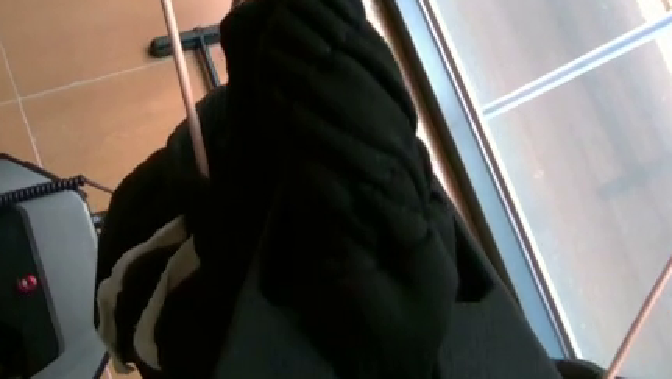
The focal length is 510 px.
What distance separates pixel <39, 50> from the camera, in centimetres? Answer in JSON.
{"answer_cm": 100.5}

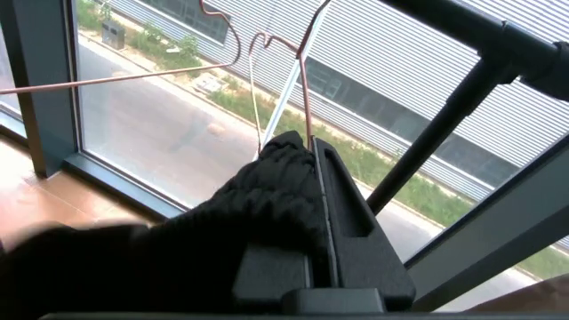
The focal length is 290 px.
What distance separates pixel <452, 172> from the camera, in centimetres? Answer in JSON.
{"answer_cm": 72.1}

